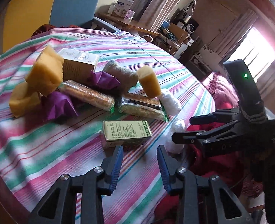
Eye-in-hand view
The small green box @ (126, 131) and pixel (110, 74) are 12.8 cm apart.
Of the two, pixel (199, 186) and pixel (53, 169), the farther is pixel (53, 169).
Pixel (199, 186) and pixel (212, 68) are 292.6 cm apart.
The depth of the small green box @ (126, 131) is 16.0 cm.
